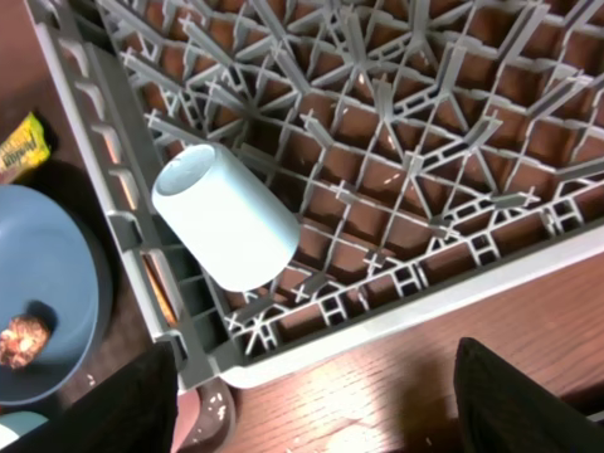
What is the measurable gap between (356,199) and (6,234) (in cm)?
36.3

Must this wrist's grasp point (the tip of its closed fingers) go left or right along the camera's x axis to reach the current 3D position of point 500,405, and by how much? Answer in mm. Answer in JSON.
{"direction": "right", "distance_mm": 35}

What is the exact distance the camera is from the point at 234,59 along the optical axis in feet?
1.20

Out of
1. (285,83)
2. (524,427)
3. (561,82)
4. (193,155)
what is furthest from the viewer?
(285,83)

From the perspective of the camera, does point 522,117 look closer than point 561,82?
No

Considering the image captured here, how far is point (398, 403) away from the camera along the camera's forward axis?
0.35 m

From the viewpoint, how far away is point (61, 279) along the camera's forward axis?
42.5cm

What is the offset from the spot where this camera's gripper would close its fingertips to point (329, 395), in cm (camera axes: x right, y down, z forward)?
(2.1, 11.8, 27.2)

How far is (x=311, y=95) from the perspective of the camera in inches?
14.29

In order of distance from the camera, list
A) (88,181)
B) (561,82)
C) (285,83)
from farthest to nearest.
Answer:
1. (88,181)
2. (285,83)
3. (561,82)

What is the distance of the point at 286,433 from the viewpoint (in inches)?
14.79

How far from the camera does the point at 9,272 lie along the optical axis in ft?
1.44

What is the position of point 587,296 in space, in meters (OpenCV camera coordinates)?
(0.230, 0.056, 0.317)

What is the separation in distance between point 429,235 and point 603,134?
0.15m

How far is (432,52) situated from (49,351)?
18.26 inches

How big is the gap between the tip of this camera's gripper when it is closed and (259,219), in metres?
0.18

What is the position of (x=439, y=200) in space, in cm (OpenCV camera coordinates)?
(11.4, -2.1, 33.2)

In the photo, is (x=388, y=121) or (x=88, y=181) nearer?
(x=388, y=121)

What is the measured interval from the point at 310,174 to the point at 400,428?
0.777 ft

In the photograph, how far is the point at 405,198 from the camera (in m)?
0.34

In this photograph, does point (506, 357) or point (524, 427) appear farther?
point (506, 357)

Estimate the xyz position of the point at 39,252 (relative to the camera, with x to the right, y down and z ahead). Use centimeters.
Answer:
(-27.0, 2.6, 43.0)

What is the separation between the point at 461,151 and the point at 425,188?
4.0 centimetres

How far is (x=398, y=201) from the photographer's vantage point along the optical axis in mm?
333

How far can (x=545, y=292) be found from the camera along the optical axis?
0.32m

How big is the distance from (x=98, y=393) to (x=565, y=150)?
352 mm

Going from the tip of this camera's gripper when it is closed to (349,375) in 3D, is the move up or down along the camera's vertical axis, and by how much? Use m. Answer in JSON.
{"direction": "down", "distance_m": 0.098}
